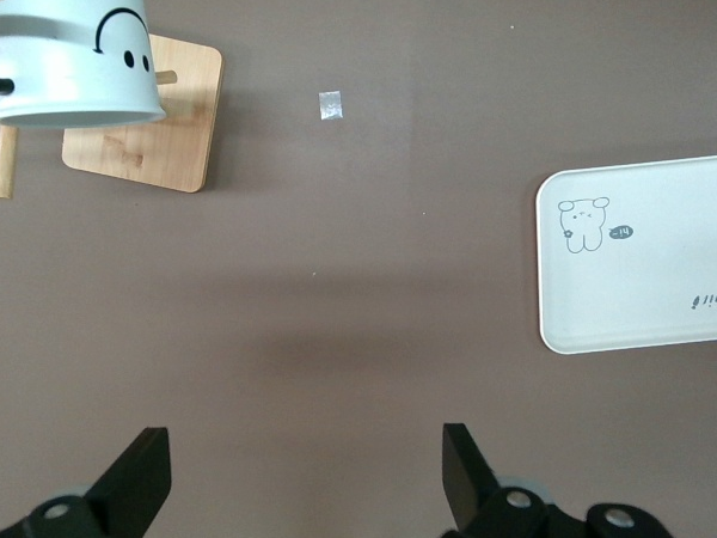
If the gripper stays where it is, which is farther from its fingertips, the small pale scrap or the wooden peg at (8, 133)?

small pale scrap

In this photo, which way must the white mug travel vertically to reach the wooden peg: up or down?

down

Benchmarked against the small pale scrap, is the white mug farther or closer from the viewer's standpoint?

closer

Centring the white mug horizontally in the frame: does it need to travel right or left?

right

